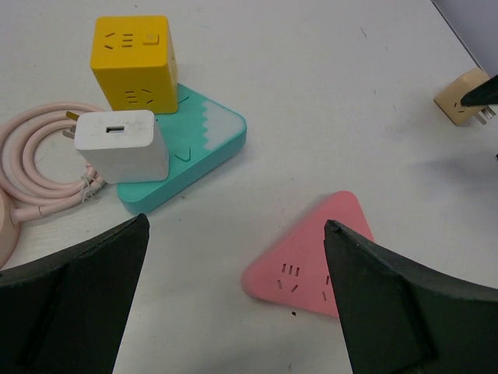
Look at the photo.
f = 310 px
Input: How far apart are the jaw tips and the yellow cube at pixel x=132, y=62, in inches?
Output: Around 6.6 inches.
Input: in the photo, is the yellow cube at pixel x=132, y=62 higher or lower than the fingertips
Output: Higher.
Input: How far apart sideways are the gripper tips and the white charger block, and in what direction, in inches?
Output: Left: 3.2 inches.
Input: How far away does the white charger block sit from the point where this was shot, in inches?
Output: Around 8.2 inches.
